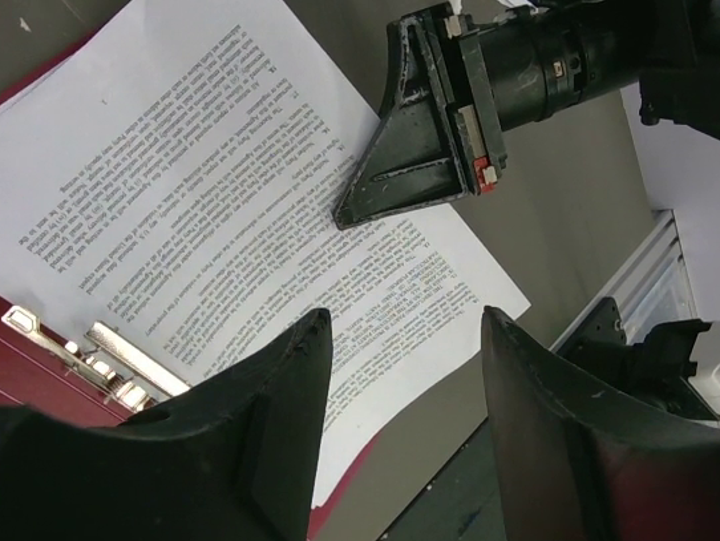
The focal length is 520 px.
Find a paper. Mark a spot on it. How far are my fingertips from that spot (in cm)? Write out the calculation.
Where the fingertips would meet: pixel (404, 320), depth ≈ 14.9 cm
Paper: pixel (157, 189), depth ≈ 29.5 cm
Ahead = object depth − fingertip depth = 29.5 − 14.9 = 14.6 cm
Right of the fingertips ≈ -14.1 cm
Down from the fingertips ≈ -5.6 cm
Total distance = √(ahead² + right² + down²) = √(14.6² + (-14.1)² + (-5.6)²) = 21.1 cm
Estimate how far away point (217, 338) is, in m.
0.317
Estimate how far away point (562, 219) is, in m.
0.567
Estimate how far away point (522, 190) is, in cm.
52.1
